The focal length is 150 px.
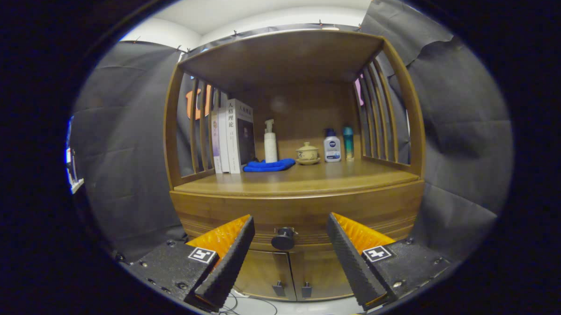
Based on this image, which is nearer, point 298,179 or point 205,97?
point 298,179

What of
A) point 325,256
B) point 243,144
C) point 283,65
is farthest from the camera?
point 243,144

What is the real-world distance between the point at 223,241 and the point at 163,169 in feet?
3.964

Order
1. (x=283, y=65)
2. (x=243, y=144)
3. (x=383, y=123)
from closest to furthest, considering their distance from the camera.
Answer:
(x=383, y=123), (x=283, y=65), (x=243, y=144)

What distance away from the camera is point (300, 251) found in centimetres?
23.4

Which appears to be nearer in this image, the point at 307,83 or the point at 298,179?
the point at 298,179

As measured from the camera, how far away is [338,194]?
21.9 centimetres

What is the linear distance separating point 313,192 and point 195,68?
1.647 ft

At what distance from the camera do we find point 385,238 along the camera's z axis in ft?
0.247

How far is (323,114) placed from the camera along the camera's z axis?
54.3 cm

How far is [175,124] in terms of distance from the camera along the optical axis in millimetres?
303

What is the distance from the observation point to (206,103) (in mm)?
451

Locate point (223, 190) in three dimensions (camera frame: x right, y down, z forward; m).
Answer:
(-0.111, 0.074, 0.271)

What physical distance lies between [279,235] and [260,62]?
49.6 cm

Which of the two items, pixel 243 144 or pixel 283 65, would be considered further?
pixel 243 144

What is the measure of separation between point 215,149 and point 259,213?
0.320 m

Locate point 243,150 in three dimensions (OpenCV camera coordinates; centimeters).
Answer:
(-12.4, -2.8, 49.7)

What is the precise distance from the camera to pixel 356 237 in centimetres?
9.0

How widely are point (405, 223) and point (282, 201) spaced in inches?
10.34

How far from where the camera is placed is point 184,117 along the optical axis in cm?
102.3

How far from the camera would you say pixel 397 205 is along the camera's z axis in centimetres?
19.7

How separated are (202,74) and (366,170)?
0.591 meters

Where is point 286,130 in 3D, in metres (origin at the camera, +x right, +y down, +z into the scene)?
(0.022, -0.119, 0.573)
